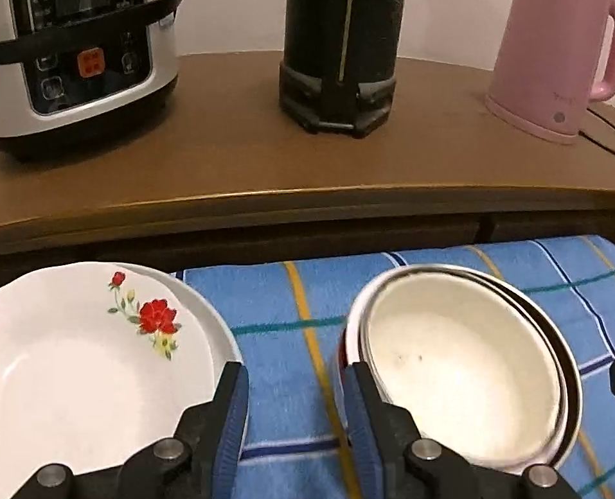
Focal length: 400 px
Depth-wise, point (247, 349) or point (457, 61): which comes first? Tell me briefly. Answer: Between point (247, 349) and point (457, 61), the one that comes first in depth is point (247, 349).
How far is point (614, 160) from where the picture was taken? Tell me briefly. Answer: The camera is separated from point (614, 160) by 16.9in.
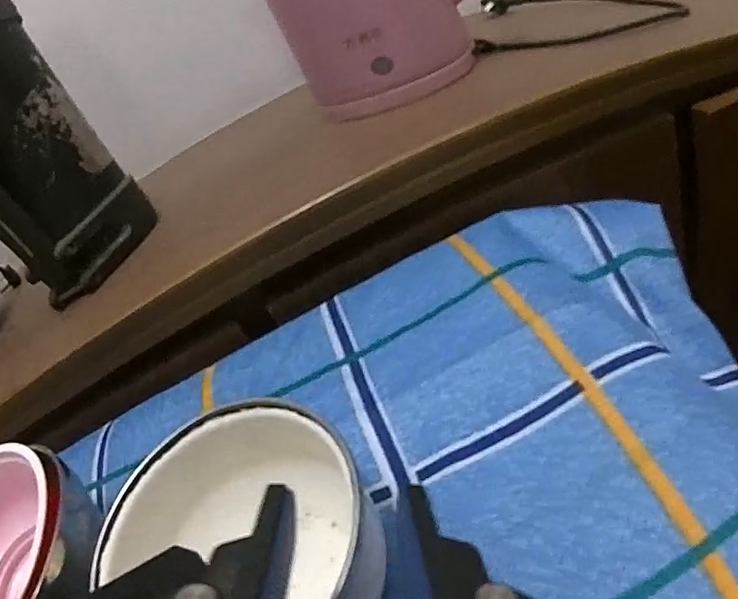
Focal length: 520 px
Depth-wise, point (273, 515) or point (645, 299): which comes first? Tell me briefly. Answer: Between point (273, 515) and point (645, 299), the one that comes first in depth is point (273, 515).
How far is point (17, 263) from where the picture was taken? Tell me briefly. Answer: The camera is separated from point (17, 263) by 23.9in.
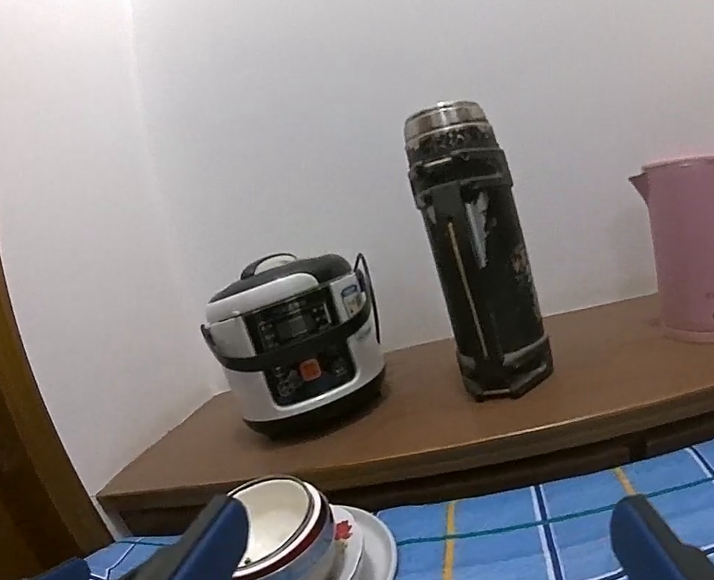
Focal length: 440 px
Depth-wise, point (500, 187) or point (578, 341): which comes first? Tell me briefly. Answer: Between point (500, 187) and point (578, 341), the one that comes first in depth is point (500, 187).
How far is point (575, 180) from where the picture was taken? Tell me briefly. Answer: The camera is separated from point (575, 180) by 27.3in.
